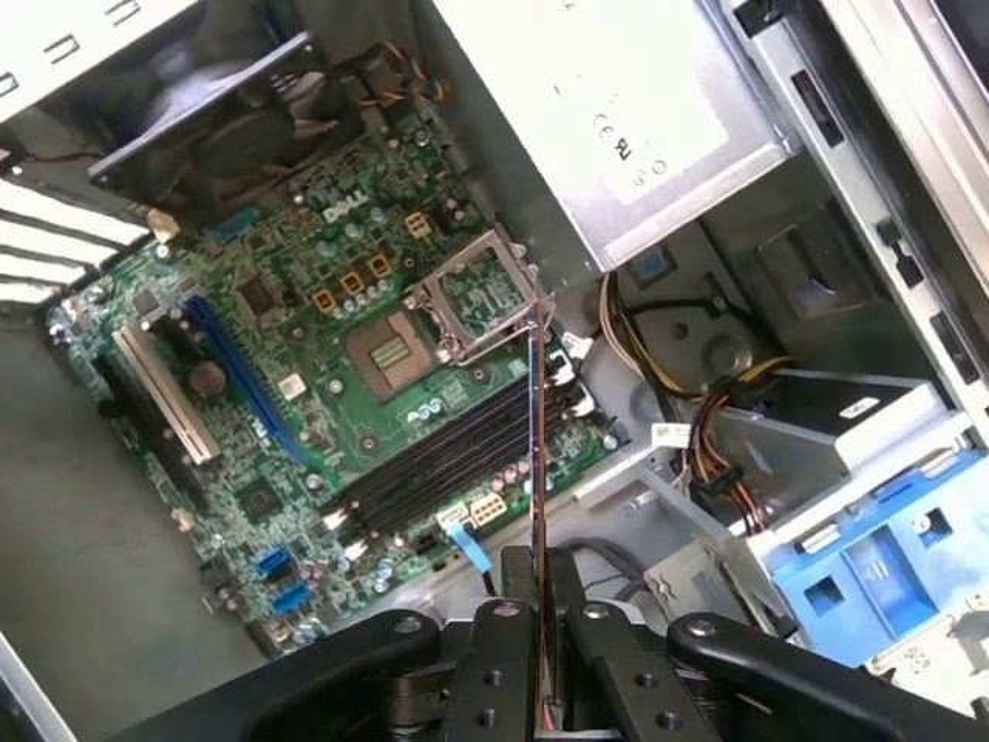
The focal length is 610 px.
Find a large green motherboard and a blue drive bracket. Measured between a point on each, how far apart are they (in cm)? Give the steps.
Large green motherboard: at (345, 441), depth ~ 35.1 cm
Blue drive bracket: at (907, 555), depth ~ 20.3 cm
Difference across the image ~ 22.6 cm
Depth difference = 35.1 - 20.3 = 14.8 cm
Distance = sqrt(difference across the image**2 + depth difference**2) = sqrt(22.6**2 + 14.8**2) = 27.0 cm
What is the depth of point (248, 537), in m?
0.353
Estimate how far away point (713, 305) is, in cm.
35.8
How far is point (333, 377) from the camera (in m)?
0.349
